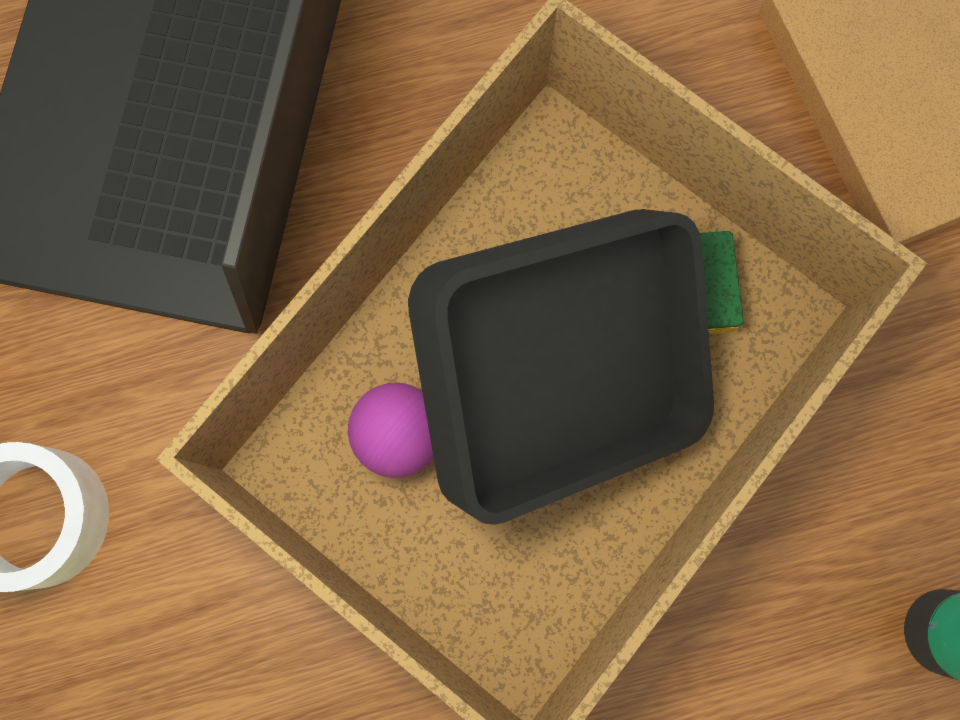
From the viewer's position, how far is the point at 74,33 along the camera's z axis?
79.2 cm

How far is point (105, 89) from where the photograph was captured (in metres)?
0.784

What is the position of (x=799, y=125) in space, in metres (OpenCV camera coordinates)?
(0.248, -0.182, 0.788)

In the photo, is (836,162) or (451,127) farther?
(836,162)

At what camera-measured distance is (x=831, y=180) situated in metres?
0.780

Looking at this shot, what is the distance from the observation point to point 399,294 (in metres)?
0.763

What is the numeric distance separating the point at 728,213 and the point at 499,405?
0.246 m

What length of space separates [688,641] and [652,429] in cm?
15.2

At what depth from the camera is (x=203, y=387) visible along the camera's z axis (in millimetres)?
755

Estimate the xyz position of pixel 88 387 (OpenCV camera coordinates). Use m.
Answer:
(-0.292, 0.020, 0.755)

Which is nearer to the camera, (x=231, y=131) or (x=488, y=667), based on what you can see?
(x=488, y=667)

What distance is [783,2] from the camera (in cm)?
77.2

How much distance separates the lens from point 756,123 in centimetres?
78.8

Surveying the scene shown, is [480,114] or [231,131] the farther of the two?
[231,131]

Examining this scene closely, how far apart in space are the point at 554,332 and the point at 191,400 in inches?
11.03

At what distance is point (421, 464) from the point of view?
2.287 feet

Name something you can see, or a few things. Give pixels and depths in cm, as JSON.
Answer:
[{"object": "laptop", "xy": [157, 150], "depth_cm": 77.4}, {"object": "tray", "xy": [563, 360], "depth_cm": 68.1}]

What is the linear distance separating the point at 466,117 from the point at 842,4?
322 mm
